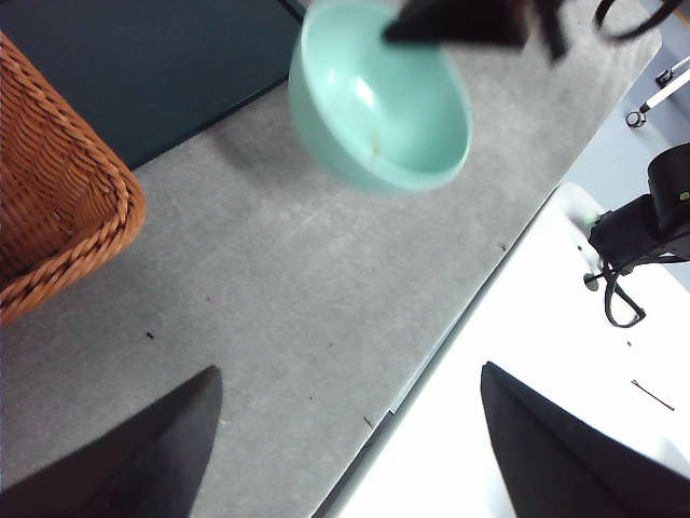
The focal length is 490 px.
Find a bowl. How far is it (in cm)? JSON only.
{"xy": [383, 97], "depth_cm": 37.7}
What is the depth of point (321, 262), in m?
0.381
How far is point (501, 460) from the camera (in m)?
0.108
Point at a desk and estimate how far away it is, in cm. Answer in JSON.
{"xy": [281, 292], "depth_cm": 35.9}
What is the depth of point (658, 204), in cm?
44.2
